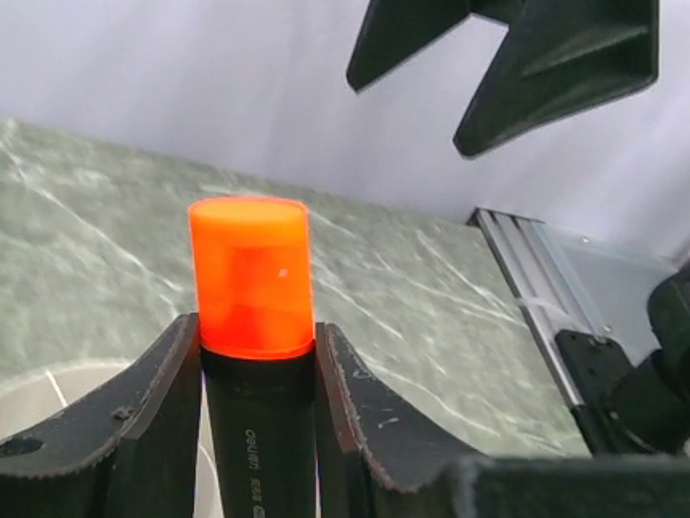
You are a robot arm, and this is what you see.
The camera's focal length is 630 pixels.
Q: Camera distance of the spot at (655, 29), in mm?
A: 238 mm, roughly.
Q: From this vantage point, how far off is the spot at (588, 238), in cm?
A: I'd say 77.1 cm.
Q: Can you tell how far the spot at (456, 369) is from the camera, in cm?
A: 50.6 cm, roughly.
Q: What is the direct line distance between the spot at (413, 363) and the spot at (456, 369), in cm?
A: About 3.9 cm.
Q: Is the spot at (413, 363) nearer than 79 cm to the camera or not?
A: yes
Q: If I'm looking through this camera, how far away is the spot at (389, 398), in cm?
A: Roughly 9.6 cm from the viewpoint.
